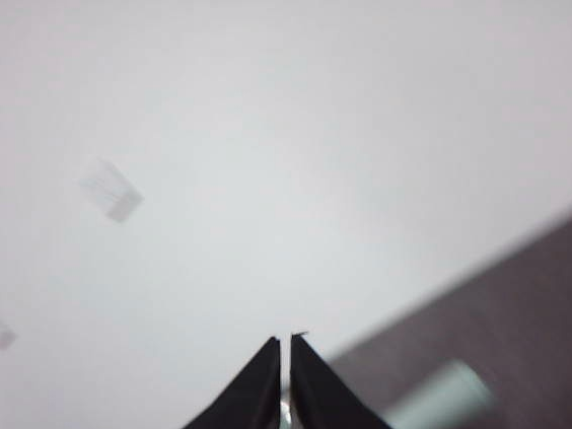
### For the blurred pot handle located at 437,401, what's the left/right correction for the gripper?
It comes to 10.9 centimetres right.

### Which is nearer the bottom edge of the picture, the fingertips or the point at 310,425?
The point at 310,425 is closer to the bottom edge than the fingertips.

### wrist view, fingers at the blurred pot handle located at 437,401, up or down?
The answer is down.

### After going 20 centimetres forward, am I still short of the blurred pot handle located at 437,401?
No

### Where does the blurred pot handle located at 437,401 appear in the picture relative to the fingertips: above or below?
The blurred pot handle located at 437,401 appears below the fingertips in the picture.

